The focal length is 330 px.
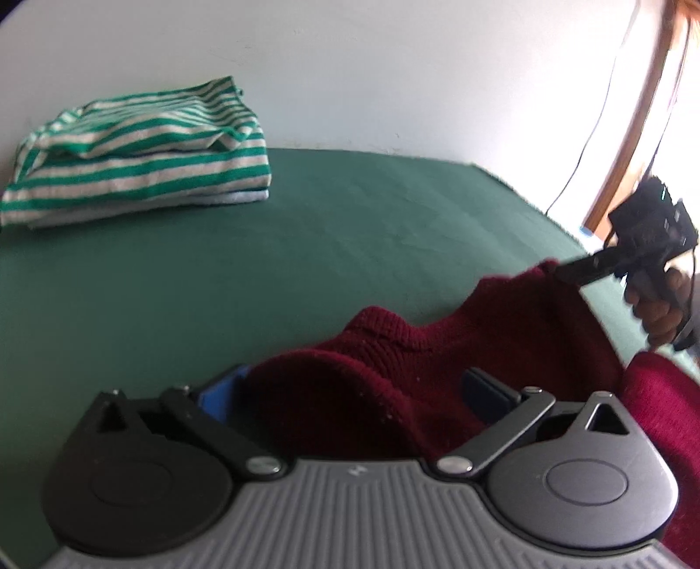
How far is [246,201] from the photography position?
0.271m

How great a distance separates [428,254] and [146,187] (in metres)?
0.239

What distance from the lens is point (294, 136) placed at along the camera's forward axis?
1.407 ft

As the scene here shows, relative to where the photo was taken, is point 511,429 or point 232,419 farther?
point 232,419

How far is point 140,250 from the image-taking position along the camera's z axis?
19.5cm

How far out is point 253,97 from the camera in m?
0.358

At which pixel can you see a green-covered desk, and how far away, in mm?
[306,244], 248 mm

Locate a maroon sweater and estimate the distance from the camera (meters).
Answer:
(502, 332), 0.209 meters

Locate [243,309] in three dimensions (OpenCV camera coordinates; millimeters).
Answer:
(-67, 11, 182)

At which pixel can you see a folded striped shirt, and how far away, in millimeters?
(140, 148), 186 millimeters

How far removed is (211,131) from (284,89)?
21.5 centimetres

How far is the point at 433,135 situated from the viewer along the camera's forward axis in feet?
1.755

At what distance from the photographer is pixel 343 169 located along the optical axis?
40.1 centimetres

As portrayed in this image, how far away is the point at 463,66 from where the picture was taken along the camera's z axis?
45.4 centimetres

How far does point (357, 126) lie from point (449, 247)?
0.280 meters

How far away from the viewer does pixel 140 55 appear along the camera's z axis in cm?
24.1

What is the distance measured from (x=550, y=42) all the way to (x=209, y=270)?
2.622 feet

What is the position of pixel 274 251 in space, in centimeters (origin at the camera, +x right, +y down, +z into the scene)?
(-6.2, -2.9, 23.3)

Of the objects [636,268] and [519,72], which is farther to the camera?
[519,72]

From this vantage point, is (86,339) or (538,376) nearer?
(86,339)
